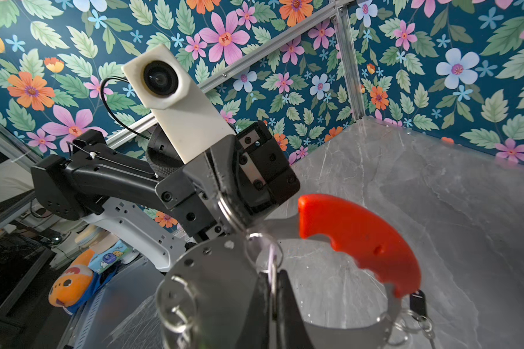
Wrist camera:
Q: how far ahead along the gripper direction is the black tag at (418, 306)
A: 13.2 cm or so.
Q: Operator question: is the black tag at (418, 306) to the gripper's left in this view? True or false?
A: False.
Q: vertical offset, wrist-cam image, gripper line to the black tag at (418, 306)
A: Offset is 25.6 cm down.
